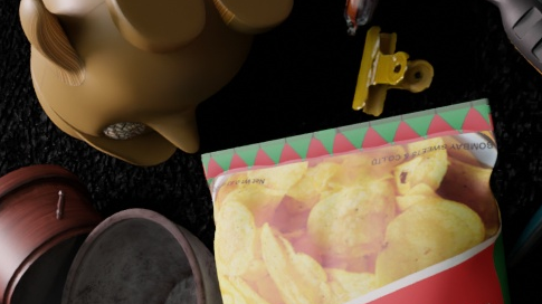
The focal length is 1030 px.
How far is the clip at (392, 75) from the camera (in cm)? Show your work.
Edge pixels: (393, 32), (376, 116)
True size ≈ 5.2 cm
Size in the image = √((393 - 376)² + (116 - 32)²) = 86 px
Distance = focal length × true size / size in the image = 1030 × 5.2 / 86 = 62.3 cm
